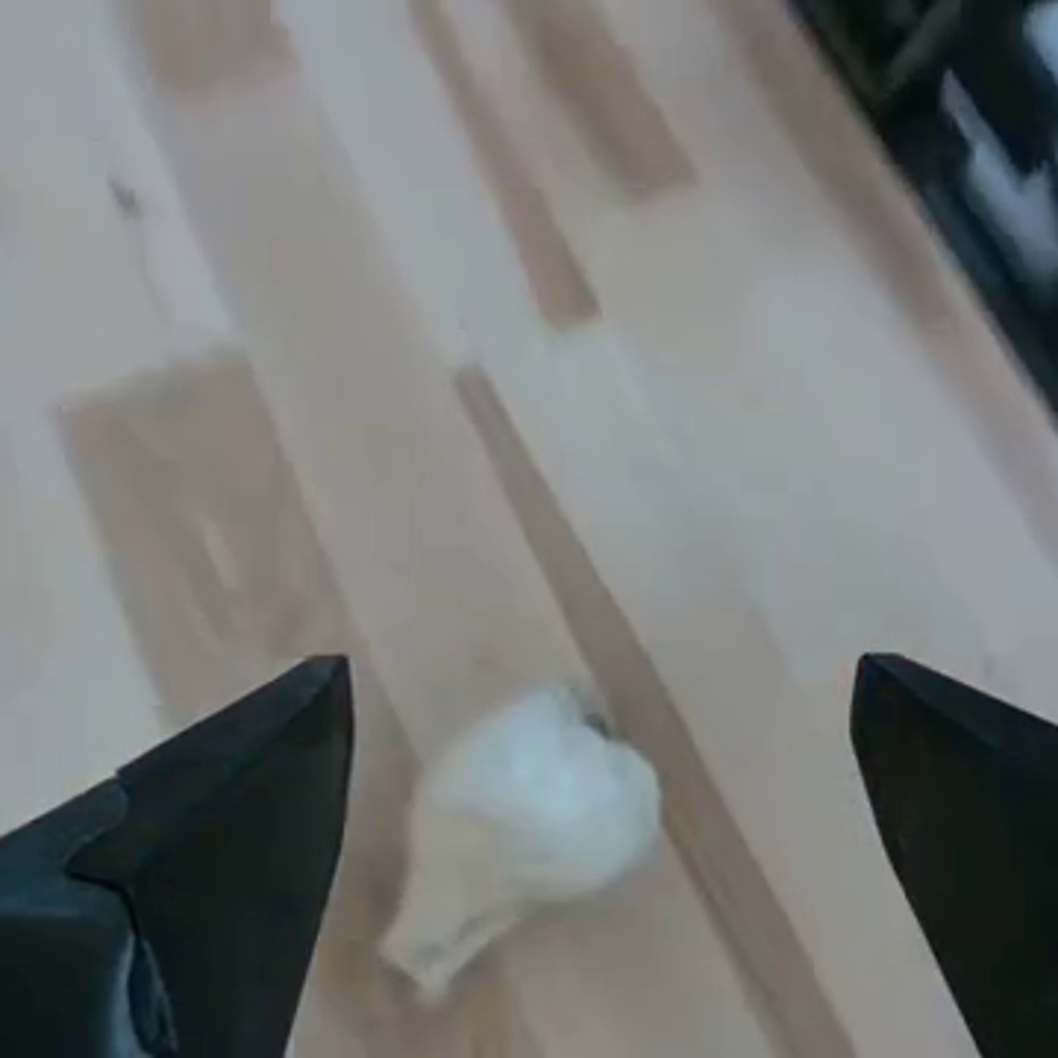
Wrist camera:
Prompt: Determine the length of the garlic.
1: 1.3 centimetres 2: 5.3 centimetres 3: 0.6 centimetres 4: 2.6 centimetres
Response: 2

Prompt: For a 5.8 centimetres opening, is the garlic narrow enough?
1: No 2: Yes
Response: 2

Prompt: How far is the garlic from where the picture was taken?
1: 10.8 centimetres 2: 17.1 centimetres 3: 6.8 centimetres 4: 27.3 centimetres
Response: 2

